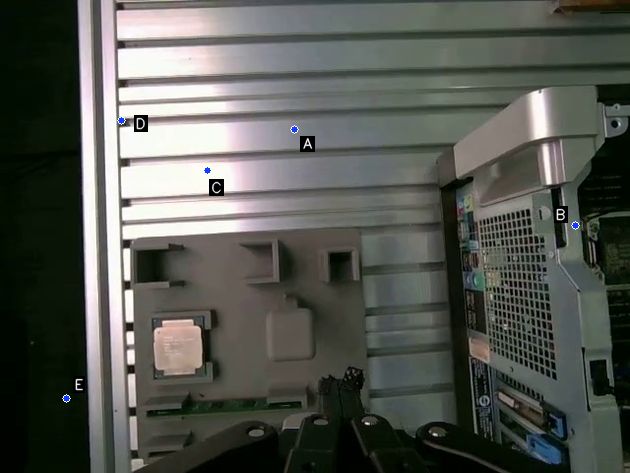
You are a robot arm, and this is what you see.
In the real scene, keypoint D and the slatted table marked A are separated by 172 millimeters, point to point.
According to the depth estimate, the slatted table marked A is 388 millimeters from the camera.
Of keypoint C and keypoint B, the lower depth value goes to keypoint B.
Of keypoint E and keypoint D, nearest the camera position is keypoint D.
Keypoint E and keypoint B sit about 1370 millimeters from each other.
